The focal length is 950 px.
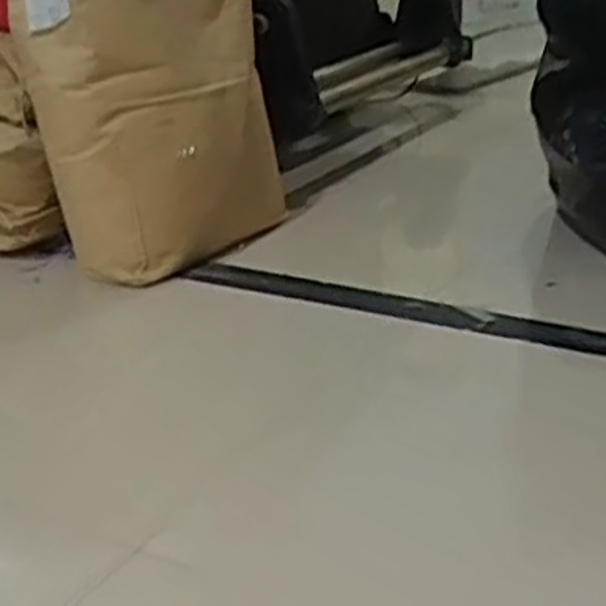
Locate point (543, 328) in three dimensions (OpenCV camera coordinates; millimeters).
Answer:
(323, 34, 1253)

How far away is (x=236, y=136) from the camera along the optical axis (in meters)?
1.446

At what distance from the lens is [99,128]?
4.265ft

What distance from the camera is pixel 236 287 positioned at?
4.632ft

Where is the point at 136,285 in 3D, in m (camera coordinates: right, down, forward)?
(-0.240, -0.025, 1.397)

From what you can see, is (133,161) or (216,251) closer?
(133,161)

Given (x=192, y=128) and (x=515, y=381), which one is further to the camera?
(x=192, y=128)

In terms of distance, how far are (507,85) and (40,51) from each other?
1.555 metres

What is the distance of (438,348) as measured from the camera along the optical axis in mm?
1304

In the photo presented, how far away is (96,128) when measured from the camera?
4.262 feet

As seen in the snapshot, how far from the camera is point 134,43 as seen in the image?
126.4cm

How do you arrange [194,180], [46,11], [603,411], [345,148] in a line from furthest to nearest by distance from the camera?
[345,148] > [194,180] > [46,11] > [603,411]

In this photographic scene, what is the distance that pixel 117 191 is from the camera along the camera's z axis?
133.9 cm

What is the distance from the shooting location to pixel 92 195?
1.334 metres

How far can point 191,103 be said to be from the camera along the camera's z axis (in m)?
1.348

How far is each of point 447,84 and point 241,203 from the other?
1031 mm

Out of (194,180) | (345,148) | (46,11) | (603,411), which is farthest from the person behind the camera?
(345,148)

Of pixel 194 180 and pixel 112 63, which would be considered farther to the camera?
pixel 194 180

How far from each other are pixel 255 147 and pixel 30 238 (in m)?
0.377

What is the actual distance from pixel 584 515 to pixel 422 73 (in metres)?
1.311

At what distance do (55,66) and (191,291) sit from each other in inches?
14.15

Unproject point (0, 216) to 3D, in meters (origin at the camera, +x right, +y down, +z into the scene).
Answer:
(-0.465, -0.134, 1.516)

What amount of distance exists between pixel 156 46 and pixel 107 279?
338 mm
